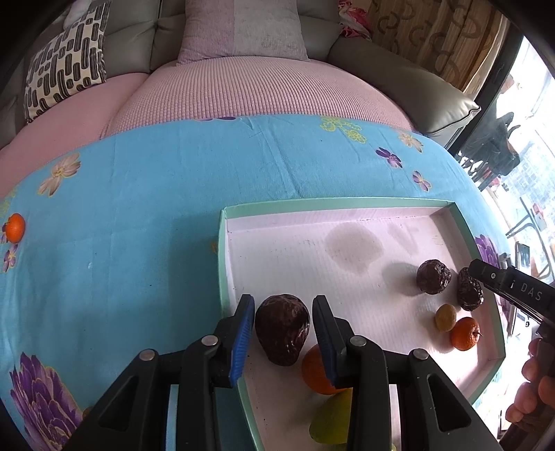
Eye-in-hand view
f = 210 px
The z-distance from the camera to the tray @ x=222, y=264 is 129 mm.
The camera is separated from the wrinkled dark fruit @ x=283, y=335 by 108 mm.
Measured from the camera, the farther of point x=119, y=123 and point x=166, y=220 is point x=119, y=123.
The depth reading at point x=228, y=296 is 128 mm.
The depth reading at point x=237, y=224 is 164 mm.
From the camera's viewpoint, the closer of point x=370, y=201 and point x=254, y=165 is point x=370, y=201.
